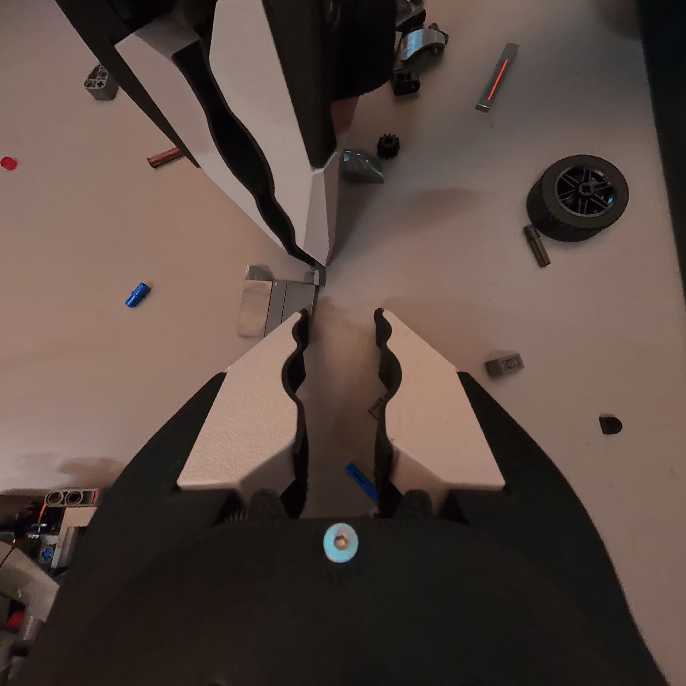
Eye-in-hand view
Q1. Who is nearer to the camera, the point at x=488, y=513 or the point at x=13, y=644?
A1. Between the point at x=13, y=644 and the point at x=488, y=513, the nearer to the camera turns out to be the point at x=488, y=513.

Q2. which one is more distant the point at x=54, y=145 or the point at x=669, y=73
A2. Looking at the point at x=54, y=145 and the point at x=669, y=73, the one further back is the point at x=54, y=145.

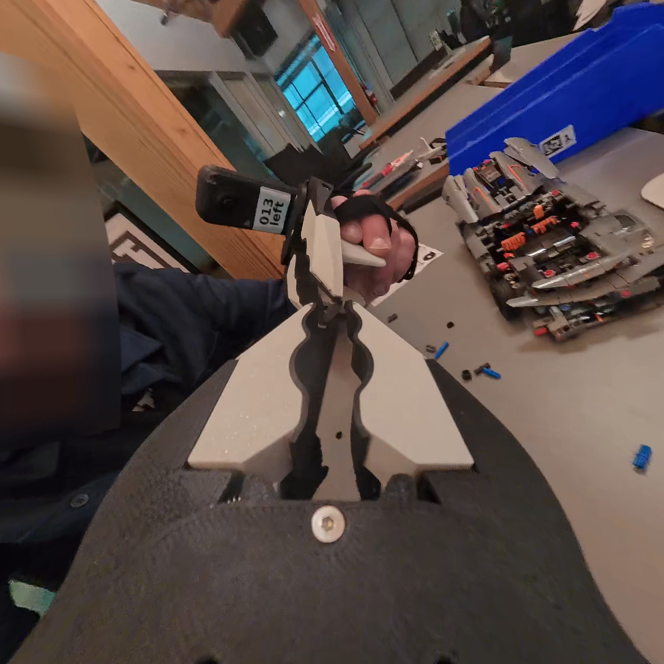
Q3. Who is nearer to the camera, the point at x=6, y=630 or the point at x=443, y=433?
A3. Between the point at x=443, y=433 and the point at x=6, y=630, the nearer to the camera turns out to be the point at x=443, y=433.

Q4. which one is more distant the point at x=438, y=475 or the point at x=248, y=252
A4. Looking at the point at x=438, y=475 and the point at x=248, y=252, the one further back is the point at x=248, y=252.

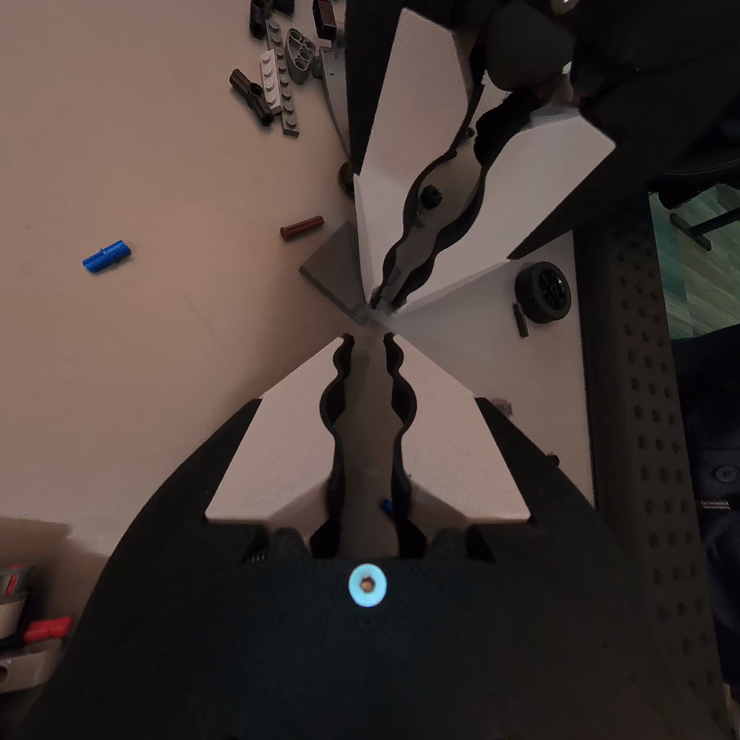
Q5. Who is nearer to the camera, the point at x=418, y=163 or the point at x=130, y=596?
A5. Between the point at x=130, y=596 and the point at x=418, y=163, the nearer to the camera turns out to be the point at x=130, y=596.

Q6. which one is more distant the point at x=264, y=384 or the point at x=436, y=116
A6. Looking at the point at x=264, y=384 and the point at x=436, y=116, the one further back is the point at x=264, y=384.

